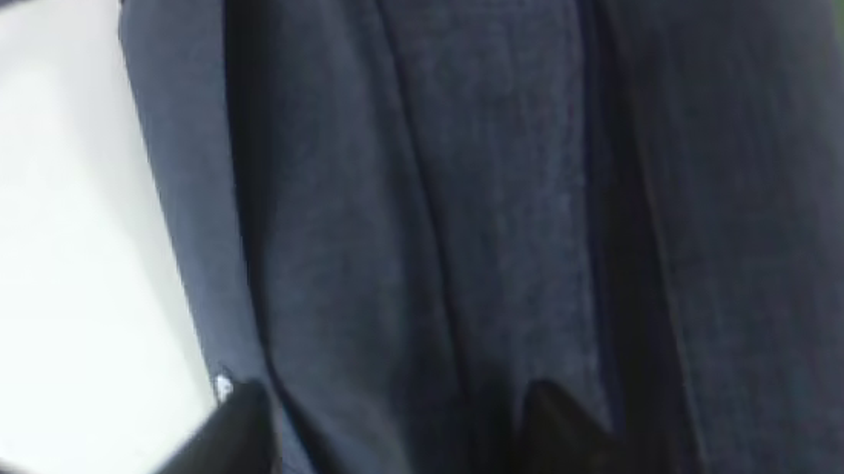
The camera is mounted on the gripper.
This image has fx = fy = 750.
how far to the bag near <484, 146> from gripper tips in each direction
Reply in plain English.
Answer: Should be 1.4 cm to the right, 4.2 cm up and 1.9 cm forward.
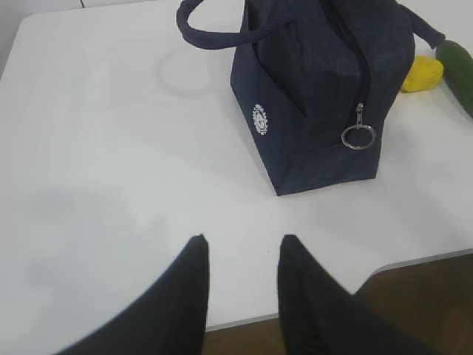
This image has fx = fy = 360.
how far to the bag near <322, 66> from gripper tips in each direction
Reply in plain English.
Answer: Should be 6.4 cm to the right, 4.3 cm up and 19.5 cm forward.
